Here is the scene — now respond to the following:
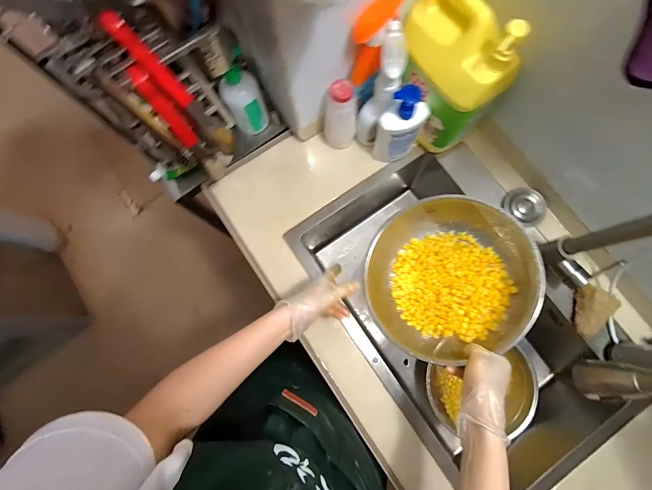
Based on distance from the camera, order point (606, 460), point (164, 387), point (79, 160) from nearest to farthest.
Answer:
point (164, 387), point (606, 460), point (79, 160)

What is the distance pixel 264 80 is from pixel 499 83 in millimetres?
436

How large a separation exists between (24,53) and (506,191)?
81.6 cm

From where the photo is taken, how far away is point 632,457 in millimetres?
574

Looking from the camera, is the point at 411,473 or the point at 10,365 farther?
the point at 10,365

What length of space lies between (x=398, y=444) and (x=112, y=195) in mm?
1527

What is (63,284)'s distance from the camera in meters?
1.611

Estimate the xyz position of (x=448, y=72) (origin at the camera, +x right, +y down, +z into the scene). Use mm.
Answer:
(194, -271, 501)

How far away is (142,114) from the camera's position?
470 millimetres

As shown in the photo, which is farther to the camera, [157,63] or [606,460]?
[606,460]

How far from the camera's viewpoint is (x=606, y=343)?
2.013ft

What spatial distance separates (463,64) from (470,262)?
0.325m

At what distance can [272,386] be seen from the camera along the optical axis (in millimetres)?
543

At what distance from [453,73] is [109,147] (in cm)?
193.1

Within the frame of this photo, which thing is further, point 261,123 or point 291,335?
point 261,123

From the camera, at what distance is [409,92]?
53.3 cm

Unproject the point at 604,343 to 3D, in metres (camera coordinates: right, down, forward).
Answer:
(0.541, 0.189, 0.614)

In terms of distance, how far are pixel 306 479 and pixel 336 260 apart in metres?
0.592

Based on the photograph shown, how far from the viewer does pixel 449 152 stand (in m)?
0.705

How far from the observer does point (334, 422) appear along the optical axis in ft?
1.786

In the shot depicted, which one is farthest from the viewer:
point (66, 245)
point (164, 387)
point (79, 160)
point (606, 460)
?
point (79, 160)

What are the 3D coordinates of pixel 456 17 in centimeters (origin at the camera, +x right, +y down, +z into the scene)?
(20.0, -34.5, 48.1)

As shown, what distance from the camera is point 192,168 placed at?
2.372 ft
